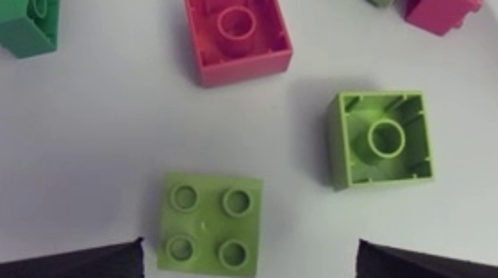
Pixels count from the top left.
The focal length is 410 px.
Input: Of the green brick located at (22, 2) or the pinkish-red brick located at (238, 29), which would a right-moving sweep hit last?
Output: the pinkish-red brick
Input: Imagine a barrier running down the left edge of the frame. Which would be nearer to it sideways, the green brick located at (22, 2) or the lime brick located at (213, 223)?
Output: the green brick
